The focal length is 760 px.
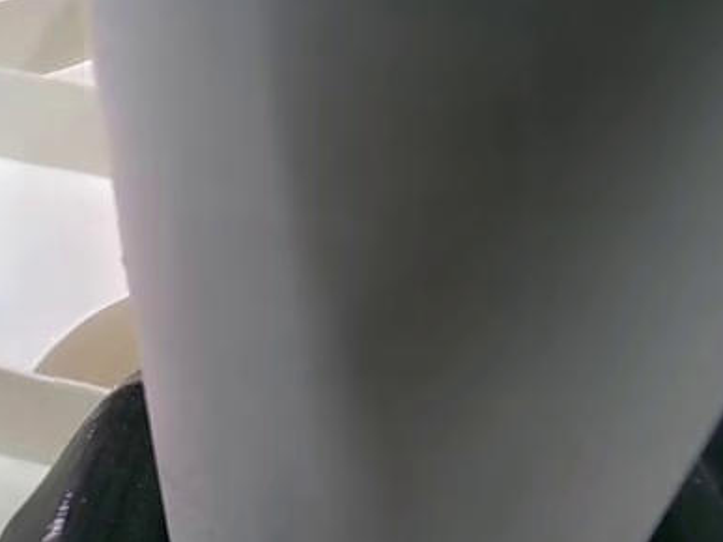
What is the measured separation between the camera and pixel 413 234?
46 millimetres

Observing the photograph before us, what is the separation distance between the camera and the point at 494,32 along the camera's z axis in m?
0.04

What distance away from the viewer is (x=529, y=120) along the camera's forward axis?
0.04 meters

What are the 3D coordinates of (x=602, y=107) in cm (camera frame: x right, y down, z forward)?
(1.3, -0.9, 4.3)

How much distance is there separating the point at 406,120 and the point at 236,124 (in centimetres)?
1.0

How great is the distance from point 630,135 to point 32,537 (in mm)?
52

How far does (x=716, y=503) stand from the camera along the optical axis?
62 mm

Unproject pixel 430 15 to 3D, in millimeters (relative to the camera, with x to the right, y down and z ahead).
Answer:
(3, -13, 40)

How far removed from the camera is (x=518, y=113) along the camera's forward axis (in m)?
0.04

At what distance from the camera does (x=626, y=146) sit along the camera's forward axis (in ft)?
0.15

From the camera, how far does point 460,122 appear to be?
0.04m

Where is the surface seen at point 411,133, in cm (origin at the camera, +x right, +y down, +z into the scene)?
(0.3, -0.8, 4.3)

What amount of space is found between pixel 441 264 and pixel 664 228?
14mm

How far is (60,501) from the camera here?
59 mm

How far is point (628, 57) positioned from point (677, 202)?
11mm

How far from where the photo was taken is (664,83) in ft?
0.14
